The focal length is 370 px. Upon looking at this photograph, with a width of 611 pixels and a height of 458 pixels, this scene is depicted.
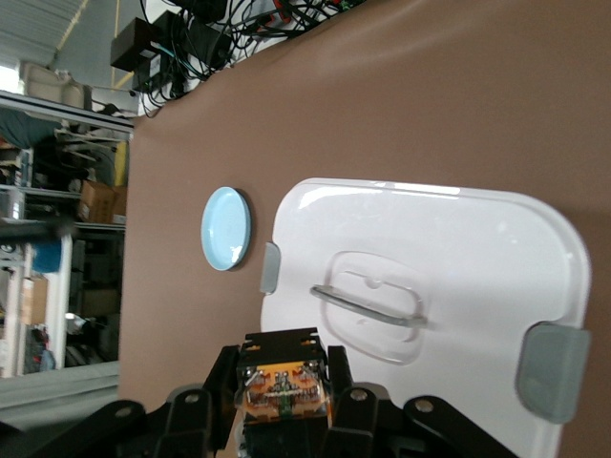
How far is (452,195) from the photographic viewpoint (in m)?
0.310

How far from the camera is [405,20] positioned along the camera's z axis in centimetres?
52.6

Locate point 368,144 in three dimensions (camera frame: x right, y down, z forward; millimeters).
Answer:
(92, -131, 561)

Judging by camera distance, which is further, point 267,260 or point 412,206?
point 267,260

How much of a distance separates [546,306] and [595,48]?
287 millimetres

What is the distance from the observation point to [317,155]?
25.16 inches

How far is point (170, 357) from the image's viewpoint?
0.998 m

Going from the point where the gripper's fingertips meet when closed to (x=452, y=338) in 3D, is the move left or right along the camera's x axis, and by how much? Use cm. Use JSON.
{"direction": "right", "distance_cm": 13.0}

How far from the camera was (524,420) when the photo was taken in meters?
0.258

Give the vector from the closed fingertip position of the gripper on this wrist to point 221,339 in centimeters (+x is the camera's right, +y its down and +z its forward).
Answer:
(-18.0, 18.2, 65.5)

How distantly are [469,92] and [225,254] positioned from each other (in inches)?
22.26

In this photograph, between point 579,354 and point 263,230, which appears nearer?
point 579,354

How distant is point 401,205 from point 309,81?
1.353 ft

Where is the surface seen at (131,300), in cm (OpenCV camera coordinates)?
(-59.1, 23.3, 123.2)

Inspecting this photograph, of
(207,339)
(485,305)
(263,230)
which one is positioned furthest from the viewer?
(207,339)

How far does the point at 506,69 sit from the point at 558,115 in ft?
0.278

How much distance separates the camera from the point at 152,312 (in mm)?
1101

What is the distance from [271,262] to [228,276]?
0.373 meters

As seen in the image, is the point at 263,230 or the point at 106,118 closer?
the point at 263,230

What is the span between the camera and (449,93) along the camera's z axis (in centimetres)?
47.2

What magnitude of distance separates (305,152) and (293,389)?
22.20 inches

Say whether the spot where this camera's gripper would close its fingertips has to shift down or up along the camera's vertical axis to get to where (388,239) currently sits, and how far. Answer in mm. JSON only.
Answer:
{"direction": "up", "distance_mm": 52}

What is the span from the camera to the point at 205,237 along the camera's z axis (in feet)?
2.813

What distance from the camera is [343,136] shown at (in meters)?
0.599

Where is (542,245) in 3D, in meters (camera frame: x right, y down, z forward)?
(0.165, 0.011, 0.257)

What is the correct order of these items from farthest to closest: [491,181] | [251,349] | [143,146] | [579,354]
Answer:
[143,146], [491,181], [579,354], [251,349]

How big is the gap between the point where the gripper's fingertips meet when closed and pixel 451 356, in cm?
19.2
